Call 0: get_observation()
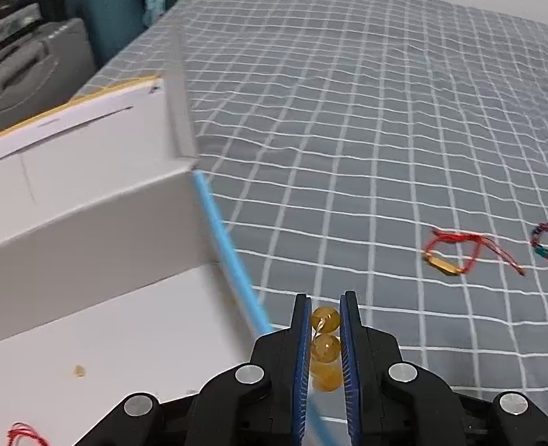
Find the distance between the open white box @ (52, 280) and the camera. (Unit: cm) around 27.1 cm
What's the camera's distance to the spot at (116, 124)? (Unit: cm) around 43.5 cm
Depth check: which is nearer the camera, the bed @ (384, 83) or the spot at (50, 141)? the spot at (50, 141)
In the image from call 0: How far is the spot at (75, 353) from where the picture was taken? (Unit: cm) around 28.6 cm
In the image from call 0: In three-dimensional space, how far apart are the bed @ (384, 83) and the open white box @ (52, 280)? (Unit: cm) around 61.1 cm
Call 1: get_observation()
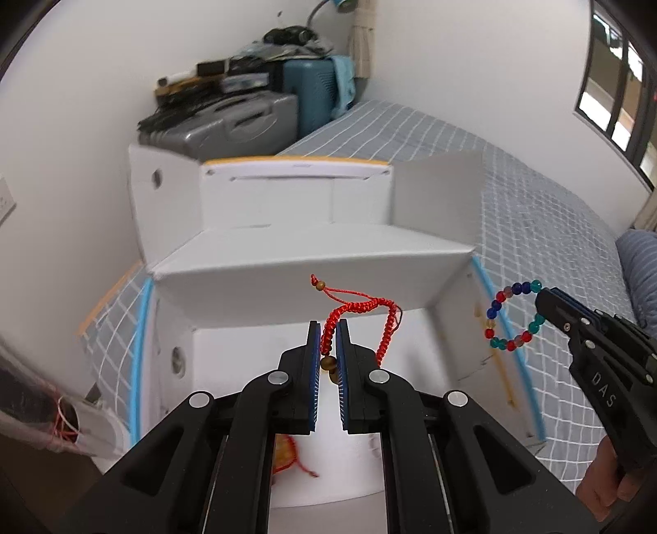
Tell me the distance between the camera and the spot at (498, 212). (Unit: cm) around 59.5 cm
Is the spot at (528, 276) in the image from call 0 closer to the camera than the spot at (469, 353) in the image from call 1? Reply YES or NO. NO
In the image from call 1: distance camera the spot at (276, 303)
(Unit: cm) around 26.1 cm
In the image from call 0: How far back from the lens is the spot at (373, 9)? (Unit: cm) around 81.2 cm
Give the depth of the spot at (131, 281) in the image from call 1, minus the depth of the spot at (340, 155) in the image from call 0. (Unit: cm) -15.1 cm
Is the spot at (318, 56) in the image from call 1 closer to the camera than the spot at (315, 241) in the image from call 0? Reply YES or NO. NO
